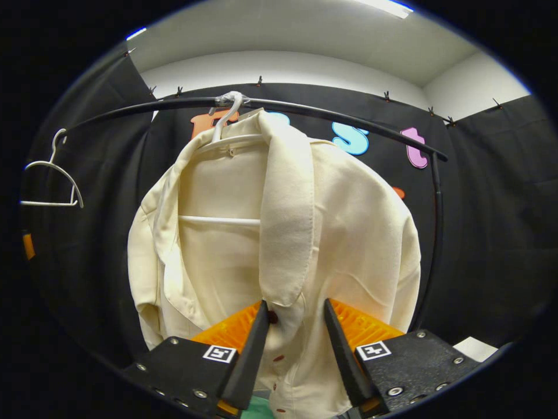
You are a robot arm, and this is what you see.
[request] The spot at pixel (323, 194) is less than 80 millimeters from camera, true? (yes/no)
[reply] no
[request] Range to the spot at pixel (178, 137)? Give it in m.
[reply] I'd say 0.917 meters.
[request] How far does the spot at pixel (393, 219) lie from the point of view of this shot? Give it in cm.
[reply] Somewhere near 11.0 centimeters.
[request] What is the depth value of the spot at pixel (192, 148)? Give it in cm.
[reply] I'd say 21.4 centimeters.
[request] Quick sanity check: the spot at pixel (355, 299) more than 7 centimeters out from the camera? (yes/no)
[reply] yes
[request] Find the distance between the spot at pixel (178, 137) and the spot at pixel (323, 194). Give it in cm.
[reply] It's about 111.0 centimeters.
